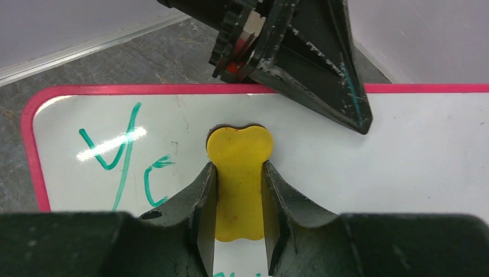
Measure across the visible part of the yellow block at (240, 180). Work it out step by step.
Real span ≈ 6.2 cm
Endpoints: (239, 128), (243, 237)
Span in the image = √((243 - 239)² + (237 - 128)²) = 109 px
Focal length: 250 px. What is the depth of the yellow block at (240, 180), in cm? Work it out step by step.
Distance from the camera = focal length × real span / span in the image = 250 × 6.2 / 109 = 14.2 cm
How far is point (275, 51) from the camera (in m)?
0.12
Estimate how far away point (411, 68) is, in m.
0.42
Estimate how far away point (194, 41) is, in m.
0.42
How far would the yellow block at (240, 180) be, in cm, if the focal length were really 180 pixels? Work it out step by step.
Distance from the camera = focal length × real span / span in the image = 180 × 6.2 / 109 = 10.2 cm
